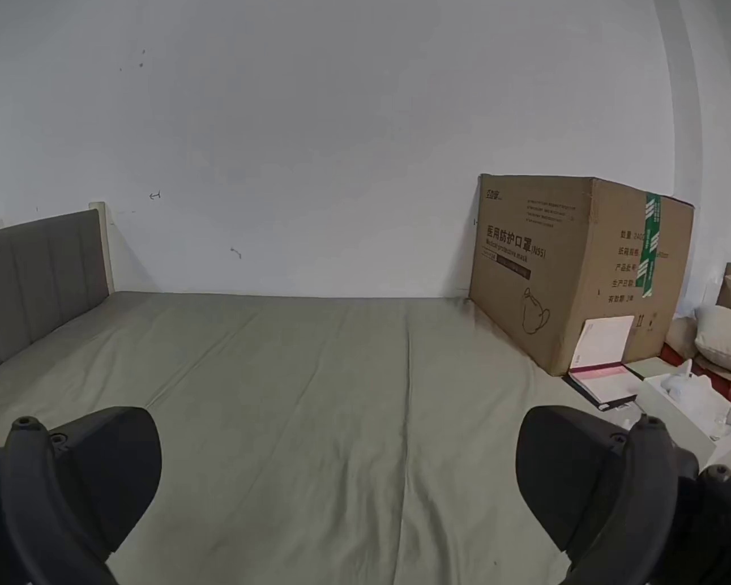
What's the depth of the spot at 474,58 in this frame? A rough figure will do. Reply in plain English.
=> The spot at 474,58 lies at roughly 96 centimetres from the camera.
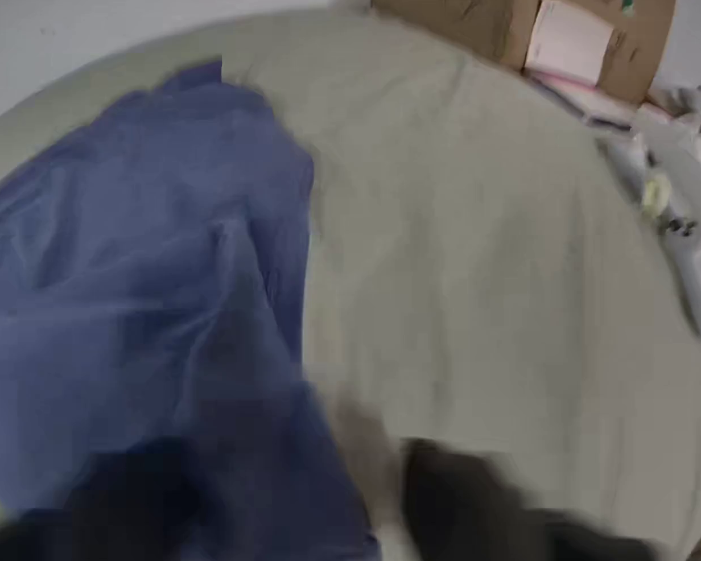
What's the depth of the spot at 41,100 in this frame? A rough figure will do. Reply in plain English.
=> The spot at 41,100 lies at roughly 44 centimetres from the camera.
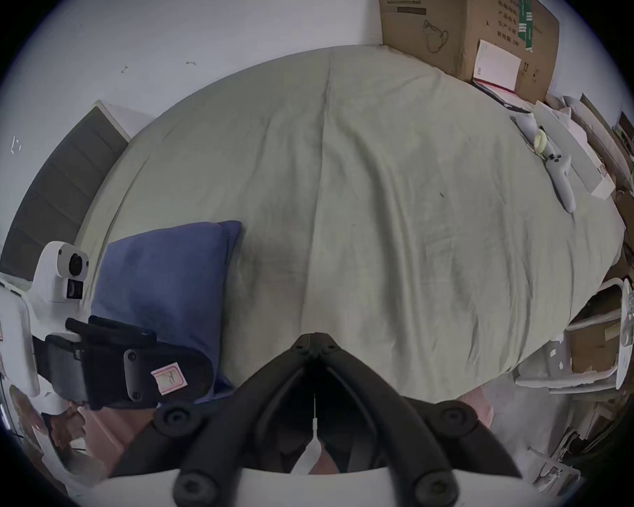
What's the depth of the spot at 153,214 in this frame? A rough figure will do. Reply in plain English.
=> The spot at 153,214 lies at roughly 25 centimetres from the camera.
